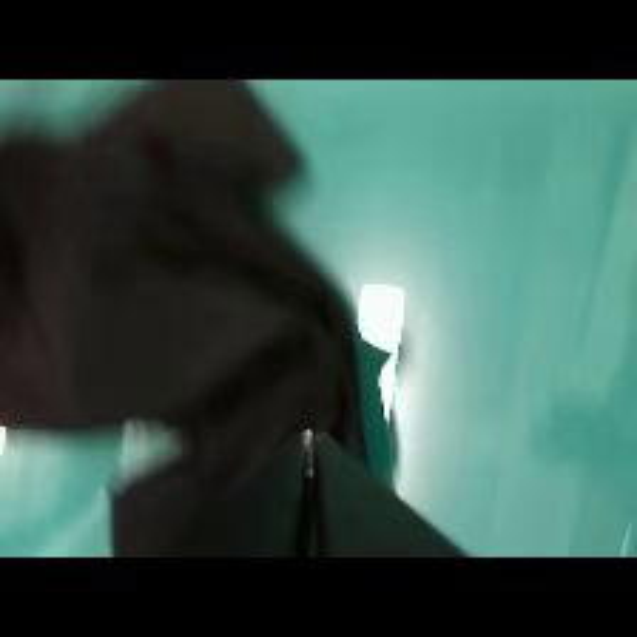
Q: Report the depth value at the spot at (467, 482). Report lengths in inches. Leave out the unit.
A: 14.3
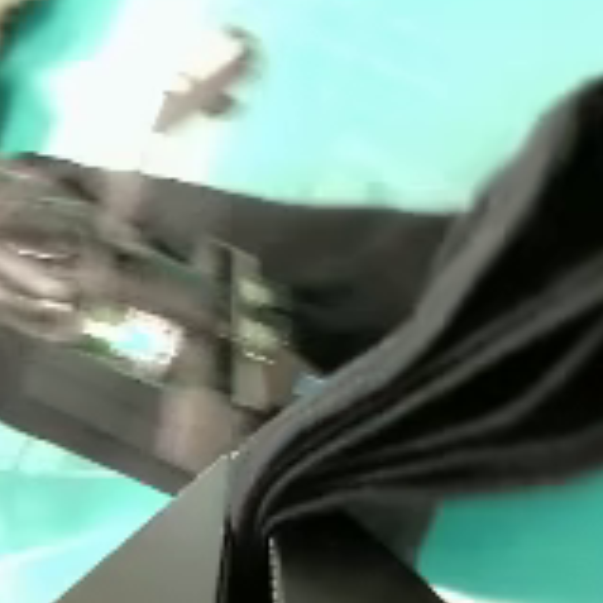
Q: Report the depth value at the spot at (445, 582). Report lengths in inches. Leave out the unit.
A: 16.3
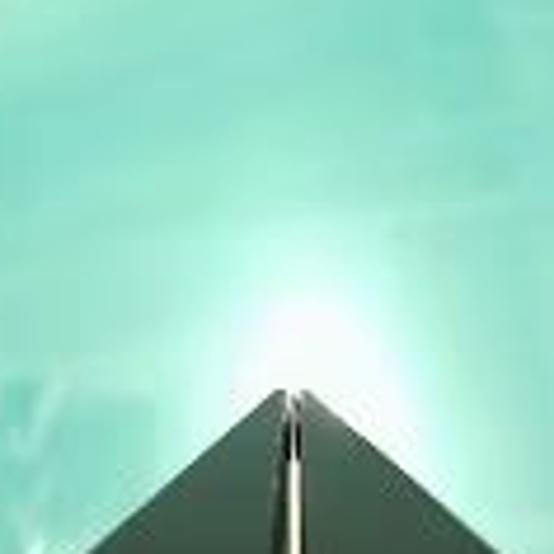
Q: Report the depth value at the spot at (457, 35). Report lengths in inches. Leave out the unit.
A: 15.7
